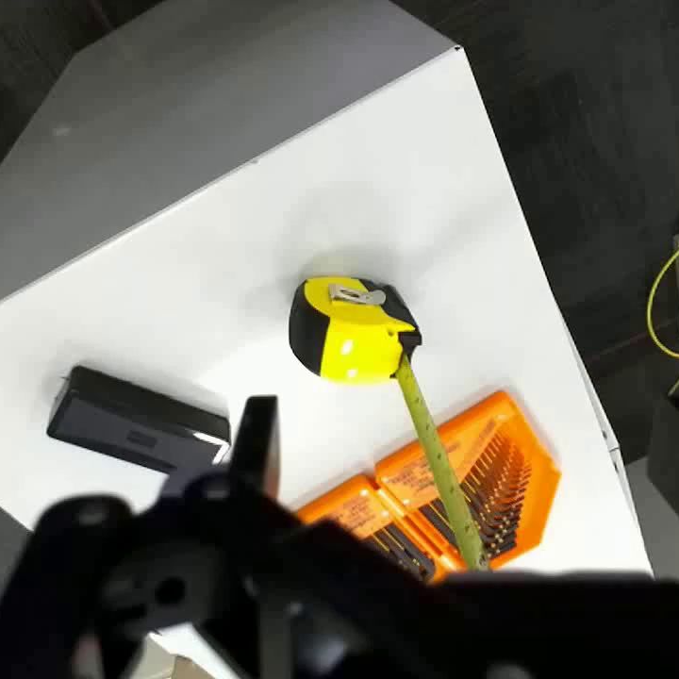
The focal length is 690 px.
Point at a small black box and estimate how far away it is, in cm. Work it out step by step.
Location: (140, 421)
Endpoints: (58, 399), (219, 452)
Span in pixels = sqrt((219 - 58)^2 + (452 - 399)^2) = 169 px
Actual span ≈ 11.9 cm
Distance = focal length * actual span / span in pixels = 690 * 11.9 / 169 = 48.6 cm
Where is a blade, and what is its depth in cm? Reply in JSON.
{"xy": [438, 454], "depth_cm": 35.5}
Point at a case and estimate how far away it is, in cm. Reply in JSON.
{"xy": [517, 471], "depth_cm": 59.8}
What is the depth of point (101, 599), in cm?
9.3
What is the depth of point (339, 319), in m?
0.417
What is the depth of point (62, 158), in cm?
64.2
